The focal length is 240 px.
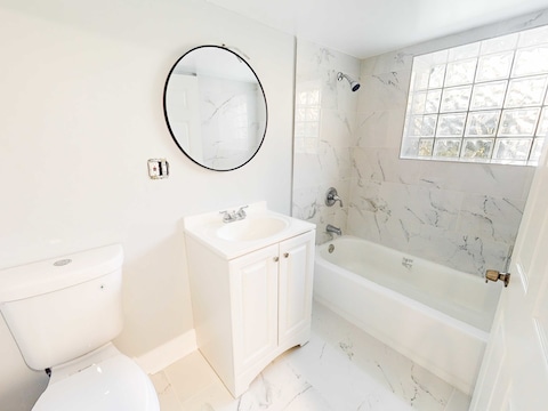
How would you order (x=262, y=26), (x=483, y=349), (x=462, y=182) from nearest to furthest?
(x=483, y=349) → (x=262, y=26) → (x=462, y=182)

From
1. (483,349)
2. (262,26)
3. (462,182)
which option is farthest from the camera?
(462,182)

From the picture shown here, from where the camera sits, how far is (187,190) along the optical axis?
1392 mm

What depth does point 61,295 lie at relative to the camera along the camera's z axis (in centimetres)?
94

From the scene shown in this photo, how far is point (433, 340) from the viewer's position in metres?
1.45

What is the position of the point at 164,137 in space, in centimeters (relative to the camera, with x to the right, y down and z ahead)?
(-58, -35, 125)

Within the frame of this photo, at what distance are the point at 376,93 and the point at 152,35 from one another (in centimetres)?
182

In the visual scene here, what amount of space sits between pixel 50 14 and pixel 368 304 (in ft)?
7.27

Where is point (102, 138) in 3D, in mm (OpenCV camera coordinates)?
(-786, -303, 1079)

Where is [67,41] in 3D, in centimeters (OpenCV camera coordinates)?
(-83, -66, 95)

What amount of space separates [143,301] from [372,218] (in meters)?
2.04

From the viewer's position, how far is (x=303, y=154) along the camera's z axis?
1.98 metres

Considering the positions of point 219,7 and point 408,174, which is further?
point 408,174

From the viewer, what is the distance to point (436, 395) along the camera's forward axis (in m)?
1.34

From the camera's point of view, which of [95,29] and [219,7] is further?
[219,7]

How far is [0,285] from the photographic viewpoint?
848 mm

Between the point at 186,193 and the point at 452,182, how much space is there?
1924 mm

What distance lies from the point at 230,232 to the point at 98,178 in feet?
2.41

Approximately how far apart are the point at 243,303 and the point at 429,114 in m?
2.01

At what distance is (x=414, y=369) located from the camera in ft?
4.88

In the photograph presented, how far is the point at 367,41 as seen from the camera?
185 cm

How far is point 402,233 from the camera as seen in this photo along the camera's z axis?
2234mm

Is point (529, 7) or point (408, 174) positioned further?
point (408, 174)
